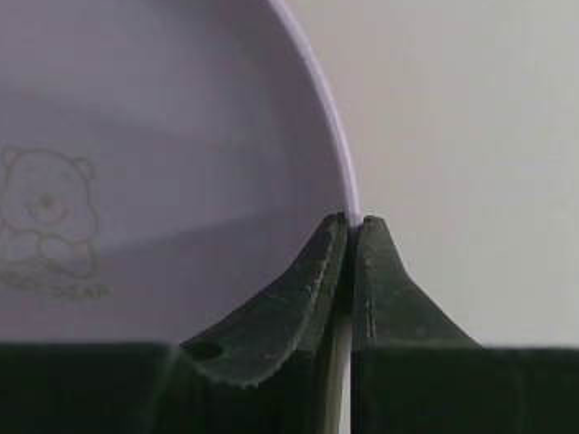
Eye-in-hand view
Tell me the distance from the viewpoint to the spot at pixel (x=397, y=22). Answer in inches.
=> That's 22.1 inches.
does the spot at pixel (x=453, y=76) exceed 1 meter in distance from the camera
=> No
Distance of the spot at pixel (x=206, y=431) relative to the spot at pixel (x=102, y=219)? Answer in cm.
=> 16.1 centimeters or so.
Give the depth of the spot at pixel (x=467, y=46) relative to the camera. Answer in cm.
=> Its depth is about 54.8 centimeters.
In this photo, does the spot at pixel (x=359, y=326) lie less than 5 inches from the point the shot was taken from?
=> Yes
